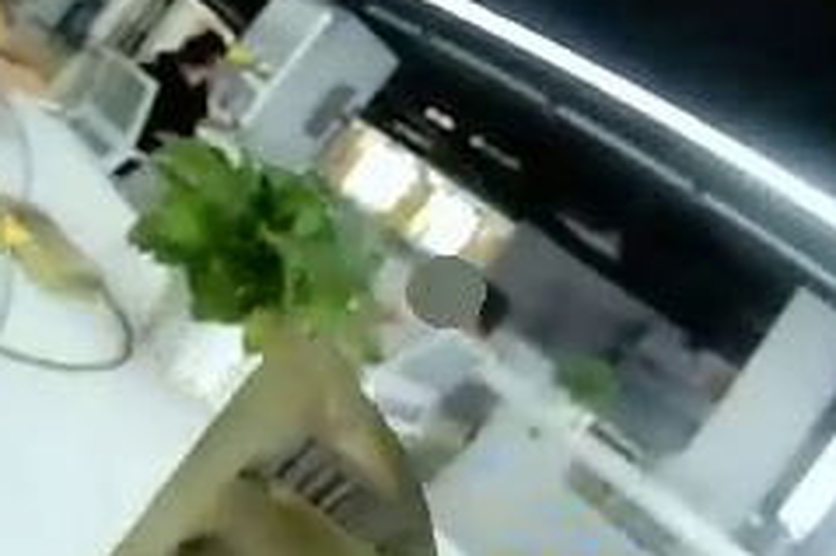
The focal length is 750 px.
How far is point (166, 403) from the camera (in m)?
0.848
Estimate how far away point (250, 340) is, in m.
0.894
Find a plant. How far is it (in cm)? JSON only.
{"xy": [260, 243], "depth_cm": 87.5}
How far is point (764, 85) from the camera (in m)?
3.449
